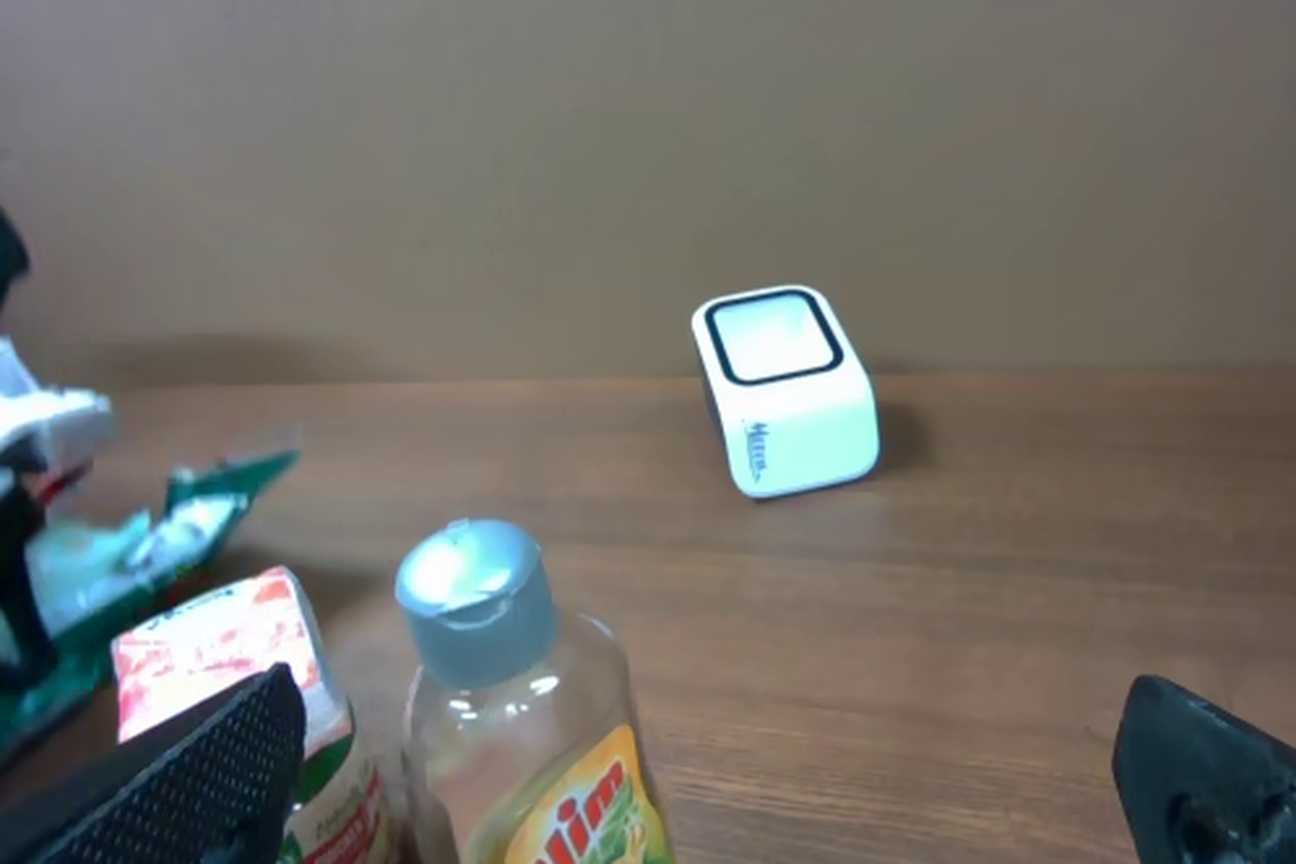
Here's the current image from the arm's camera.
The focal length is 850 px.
Input: If the bottle @ column 524, row 706 is nudged a bit to the left in the camera view, does the horizontal gap between it and the scanner shrink?
Output: No
Input: Wedging a spacer between the scanner and the bottle @ column 524, row 706, should it be placed just left or right of the bottle @ column 524, row 706 in the image?
Output: Right
Input: With depth measured from the camera, does `depth(the bottle @ column 524, row 706) < depth(the scanner)` hold?
Output: Yes
